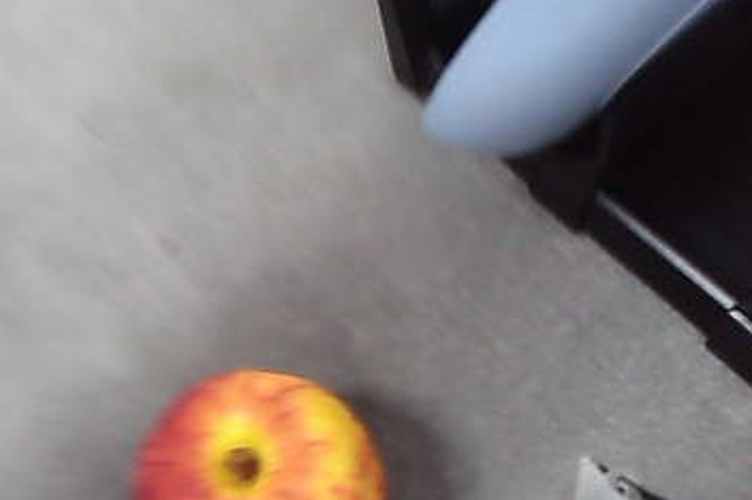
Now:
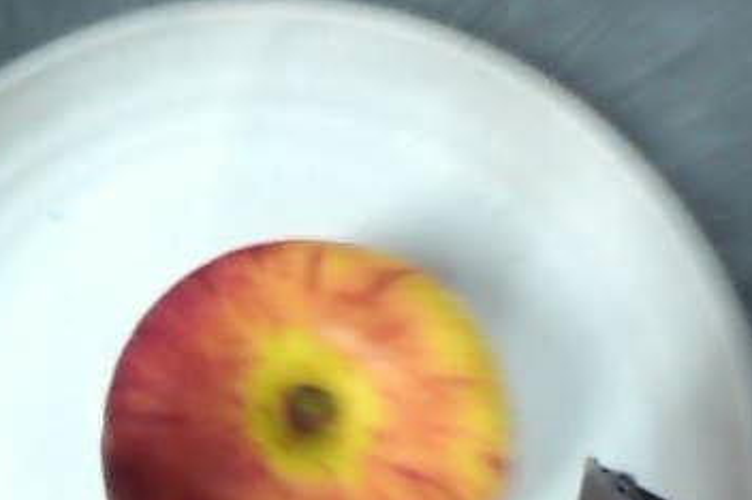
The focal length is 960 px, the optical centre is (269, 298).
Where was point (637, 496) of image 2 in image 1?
on the gripper
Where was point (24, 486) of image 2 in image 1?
out of view
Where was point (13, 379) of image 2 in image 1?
out of view
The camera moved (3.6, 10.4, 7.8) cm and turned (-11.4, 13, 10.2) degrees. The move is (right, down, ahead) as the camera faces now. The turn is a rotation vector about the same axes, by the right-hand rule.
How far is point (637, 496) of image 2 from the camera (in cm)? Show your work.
Same point in image 1: it moves with the camera, so can't triangulate
Depth by eye ≈ 10.1 cm
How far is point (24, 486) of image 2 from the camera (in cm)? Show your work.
Same point in image 1: out of view, so can't triangulate
Depth by eye ≈ 21.3 cm
